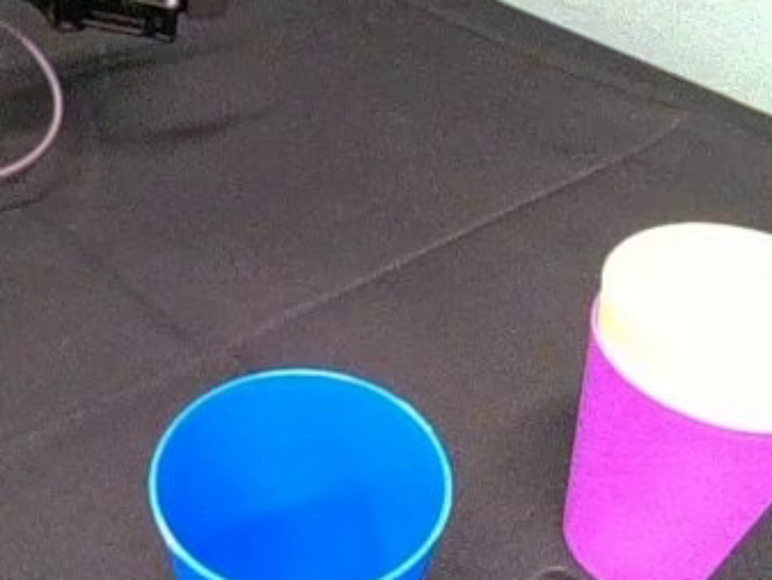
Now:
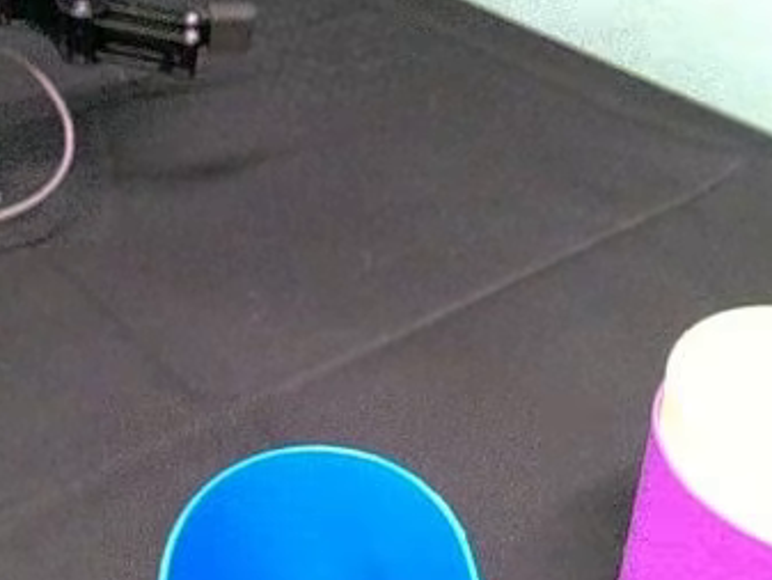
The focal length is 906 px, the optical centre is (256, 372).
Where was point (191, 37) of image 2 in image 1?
[171, 3]
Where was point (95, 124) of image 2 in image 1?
[80, 92]
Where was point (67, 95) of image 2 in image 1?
[54, 62]
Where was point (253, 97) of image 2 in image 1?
[228, 64]
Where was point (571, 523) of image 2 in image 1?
[530, 436]
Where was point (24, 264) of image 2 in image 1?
[18, 222]
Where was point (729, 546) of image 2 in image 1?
[657, 423]
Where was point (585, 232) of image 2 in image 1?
[542, 182]
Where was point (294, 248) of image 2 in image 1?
[272, 202]
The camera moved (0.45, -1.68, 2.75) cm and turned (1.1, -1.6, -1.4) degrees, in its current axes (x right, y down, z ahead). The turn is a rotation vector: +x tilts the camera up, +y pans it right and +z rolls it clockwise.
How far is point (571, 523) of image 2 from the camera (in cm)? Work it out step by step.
Match in image 1: (530, 436)
Lens distortion: small
With the camera's turn undone = (530, 436) rotated by (-1.1, 1.6, 1.4) degrees = (556, 461)
Disparity in y = 461 − 523 = -62 px
Pixels from centre = 461 − 372 = 89 px
Depth = (focal length × move down − pixels from centre × move ahead) ÷ disparity = (906 × (-1.68) − 89 × 2.75) ÷ (-62) = (-1522.08 − 244.75) ÷ (-62) = -1766.83 ÷ (-62) = 28.5 cm
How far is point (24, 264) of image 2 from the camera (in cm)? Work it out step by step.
Match in image 1: (18, 222)
Lens distortion: small
With the camera's turn undone = (18, 222) rotated by (-1.1, 1.6, 1.4) degrees = (49, 235)
Disparity in y = 235 − 264 = -29 px
Pixels from centre = 235 − 372 = -137 px
Depth = (focal length × move down − pixels from centre × move ahead) ÷ disparity = (906 × (-1.68) − (-137) × 2.75) ÷ (-29) = (-1522.08 − (-376.75)) ÷ (-29) = -1145.33 ÷ (-29) = 39.5 cm
